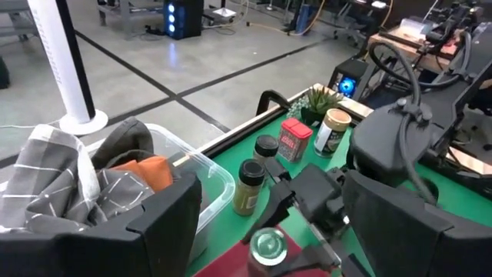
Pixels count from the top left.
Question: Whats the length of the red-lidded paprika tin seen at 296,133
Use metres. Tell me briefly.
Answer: The longest visible dimension of the red-lidded paprika tin seen at 296,133 is 0.093 meters.

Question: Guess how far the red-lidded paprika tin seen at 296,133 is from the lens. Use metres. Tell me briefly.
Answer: Looking through the camera, the red-lidded paprika tin seen at 296,133 is about 0.552 meters away.

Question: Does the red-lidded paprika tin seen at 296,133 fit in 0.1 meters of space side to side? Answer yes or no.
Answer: yes

